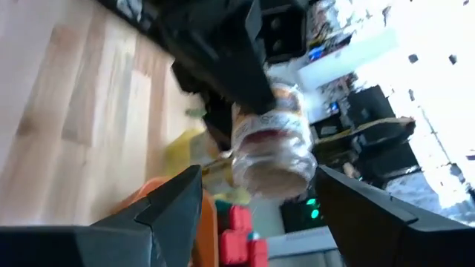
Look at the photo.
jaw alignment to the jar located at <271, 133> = Right: 0.2 in and up: 0.5 in.
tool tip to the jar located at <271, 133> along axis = 0.9 in.
